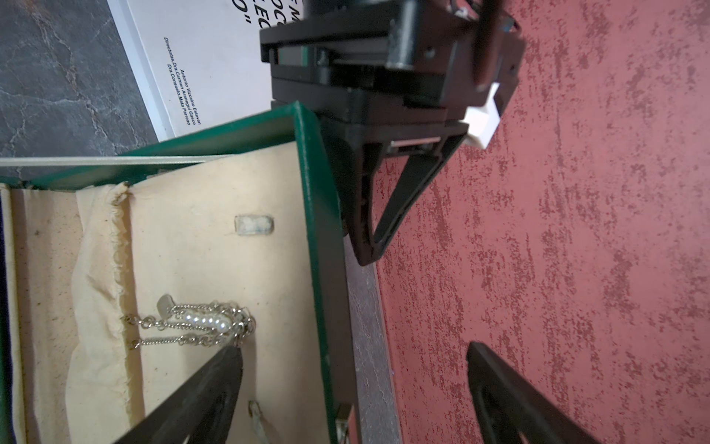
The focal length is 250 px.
Question: Across and up/down, how far is the raised lid at pixel (308, 172) from where the TCP is pointing?
[a] 0.6in to the left, 2.5in up
[b] 0.6in to the left, 2.5in down
Answer: a

